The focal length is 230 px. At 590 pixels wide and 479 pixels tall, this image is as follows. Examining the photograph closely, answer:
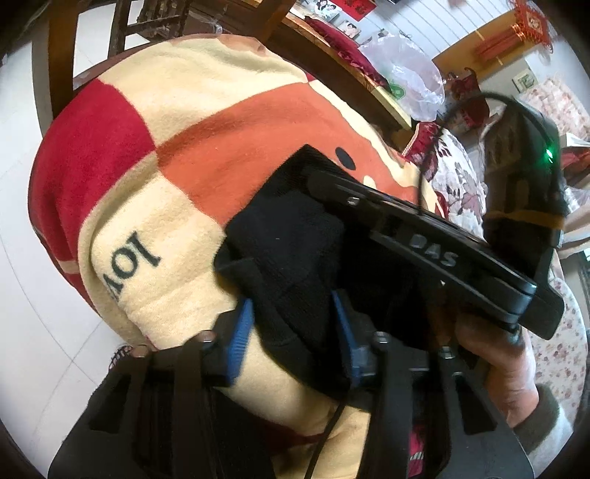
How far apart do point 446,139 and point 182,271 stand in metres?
0.75

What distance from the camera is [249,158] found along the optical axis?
164mm

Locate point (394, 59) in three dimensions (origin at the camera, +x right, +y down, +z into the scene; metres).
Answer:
(0.340, -0.605, 0.514)

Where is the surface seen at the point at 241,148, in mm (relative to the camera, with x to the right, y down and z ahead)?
(-39, -72, 163)

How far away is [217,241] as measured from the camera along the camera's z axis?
12.9 cm

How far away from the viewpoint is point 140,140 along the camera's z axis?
4.04 inches

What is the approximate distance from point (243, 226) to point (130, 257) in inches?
2.63

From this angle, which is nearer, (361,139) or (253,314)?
(253,314)

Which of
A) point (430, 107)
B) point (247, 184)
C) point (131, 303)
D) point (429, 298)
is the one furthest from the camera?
point (430, 107)

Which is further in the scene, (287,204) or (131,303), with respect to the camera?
(287,204)

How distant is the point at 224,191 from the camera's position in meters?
0.14

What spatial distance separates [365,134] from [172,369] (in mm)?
349

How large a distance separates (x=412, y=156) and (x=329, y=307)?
0.47m

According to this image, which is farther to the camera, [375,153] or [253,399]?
[375,153]

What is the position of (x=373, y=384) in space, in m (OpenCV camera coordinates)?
(0.028, 0.049, 0.062)

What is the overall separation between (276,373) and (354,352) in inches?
2.73

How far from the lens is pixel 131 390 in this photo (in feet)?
0.15

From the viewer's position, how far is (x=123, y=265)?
0.10 m

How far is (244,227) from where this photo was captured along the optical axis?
0.415 feet

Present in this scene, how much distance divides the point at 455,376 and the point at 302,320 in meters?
0.09

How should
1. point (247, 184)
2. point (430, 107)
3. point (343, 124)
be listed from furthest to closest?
1. point (430, 107)
2. point (343, 124)
3. point (247, 184)

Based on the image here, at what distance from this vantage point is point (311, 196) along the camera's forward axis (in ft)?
0.49

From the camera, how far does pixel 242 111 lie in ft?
0.56
